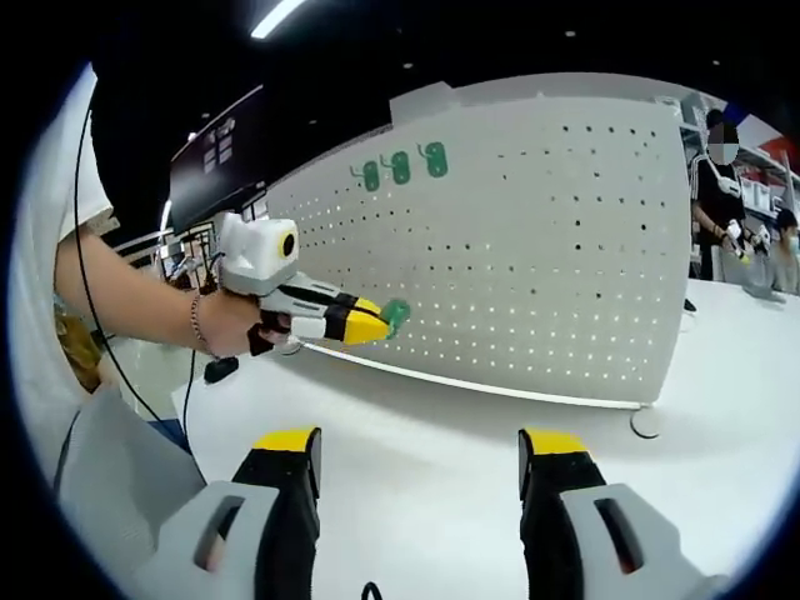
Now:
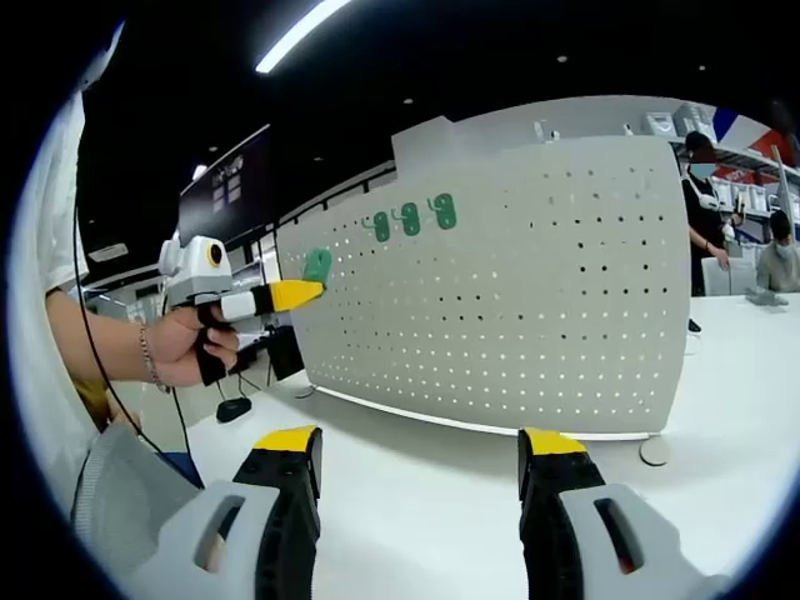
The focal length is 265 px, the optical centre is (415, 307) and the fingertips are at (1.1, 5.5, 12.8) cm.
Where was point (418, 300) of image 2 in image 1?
[406, 250]
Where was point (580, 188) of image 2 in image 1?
[577, 142]
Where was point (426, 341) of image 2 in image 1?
[413, 293]
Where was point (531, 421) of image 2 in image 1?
[521, 381]
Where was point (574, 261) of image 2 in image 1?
[568, 215]
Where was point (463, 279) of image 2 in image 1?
[452, 228]
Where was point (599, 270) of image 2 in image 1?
[594, 226]
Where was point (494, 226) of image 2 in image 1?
[486, 176]
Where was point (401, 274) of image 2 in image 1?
[391, 223]
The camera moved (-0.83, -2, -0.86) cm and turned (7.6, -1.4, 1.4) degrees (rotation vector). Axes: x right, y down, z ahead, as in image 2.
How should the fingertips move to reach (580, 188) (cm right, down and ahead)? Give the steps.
Match in image 1: (577, 142)
Lens distortion: too large to triangulate
Estimated depth ≈ 22.1 cm
Right of the camera ≈ 17.6 cm
Down from the camera ≈ -12.7 cm
Offset = (right, down, depth) - fingertips = (17.6, -12.7, 22.1) - (1.1, 5.5, 12.8) = (16.5, -18.2, 9.3) cm
Between the fingers? no
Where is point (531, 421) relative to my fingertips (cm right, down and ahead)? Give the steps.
Match in image 1: (521, 381)
Lens distortion: too large to triangulate
Estimated depth ≈ 31.9 cm
Right of the camera ≈ 16.2 cm
Down from the camera ≈ 15.9 cm
Offset = (right, down, depth) - fingertips = (16.2, 15.9, 31.9) - (1.1, 5.5, 12.8) = (15.1, 10.4, 19.1) cm
Between the fingers? no
